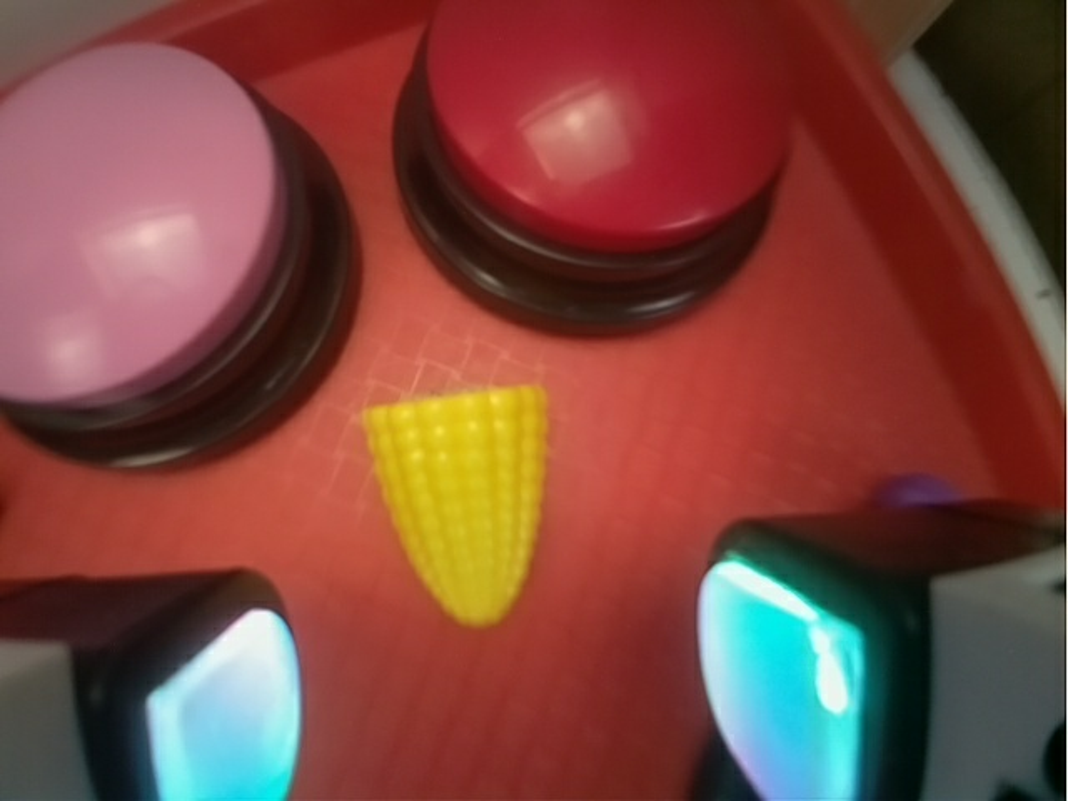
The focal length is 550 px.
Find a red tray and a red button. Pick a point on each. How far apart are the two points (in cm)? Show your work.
Red tray: pixel (865, 354), depth ≈ 12.8 cm
Red button: pixel (613, 125), depth ≈ 9.4 cm
Difference in the image plane ≈ 7.7 cm
Depth difference = 12.8 − 9.4 = 3.4 cm
Total distance = √(difference in the image plane² + depth difference²) = √(7.7² + 3.4²) = 8.4 cm
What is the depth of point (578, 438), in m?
0.12
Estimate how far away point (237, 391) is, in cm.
10.0
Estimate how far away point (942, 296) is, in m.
0.12
